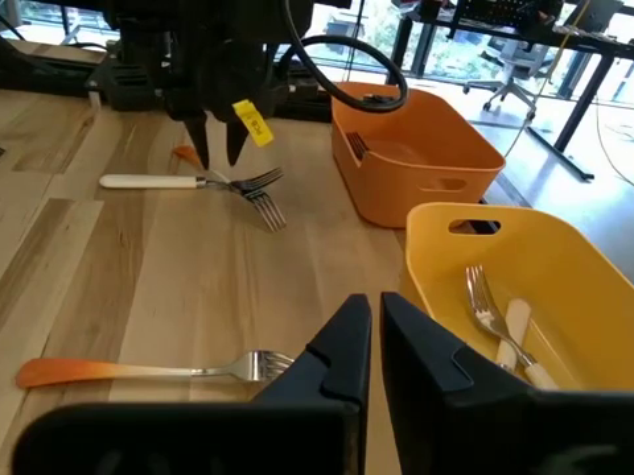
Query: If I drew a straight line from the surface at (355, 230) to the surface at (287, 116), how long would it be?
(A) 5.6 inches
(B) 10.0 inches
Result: B
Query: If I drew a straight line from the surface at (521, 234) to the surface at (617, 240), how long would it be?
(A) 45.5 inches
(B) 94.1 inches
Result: B
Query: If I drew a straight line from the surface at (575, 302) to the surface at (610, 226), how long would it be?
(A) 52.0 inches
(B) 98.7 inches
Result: B
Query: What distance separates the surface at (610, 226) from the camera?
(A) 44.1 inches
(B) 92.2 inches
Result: B
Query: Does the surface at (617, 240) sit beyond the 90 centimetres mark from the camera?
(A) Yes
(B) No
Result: A
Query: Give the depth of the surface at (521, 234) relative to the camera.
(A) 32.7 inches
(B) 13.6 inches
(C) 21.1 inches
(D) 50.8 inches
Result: B
